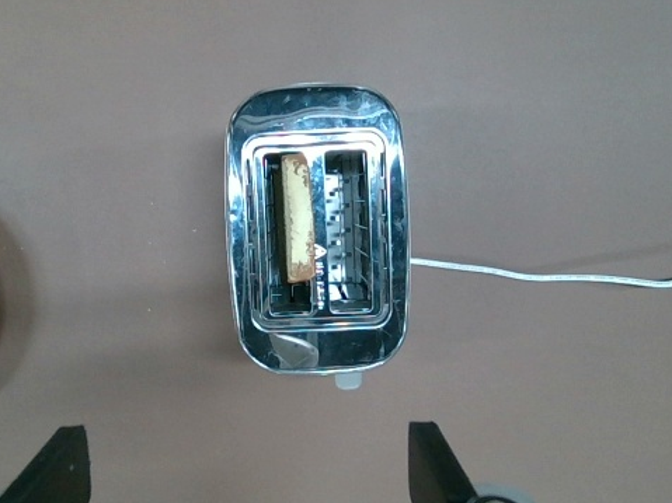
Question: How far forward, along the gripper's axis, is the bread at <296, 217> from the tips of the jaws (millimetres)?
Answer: 289 mm

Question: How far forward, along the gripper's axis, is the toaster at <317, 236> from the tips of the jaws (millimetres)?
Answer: 307 mm

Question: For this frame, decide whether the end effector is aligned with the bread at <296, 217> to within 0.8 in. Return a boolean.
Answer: False

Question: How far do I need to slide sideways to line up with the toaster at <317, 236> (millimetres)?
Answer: 41 mm to the right

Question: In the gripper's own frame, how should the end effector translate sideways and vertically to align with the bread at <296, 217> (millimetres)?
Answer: 23 mm to the right / 42 mm up

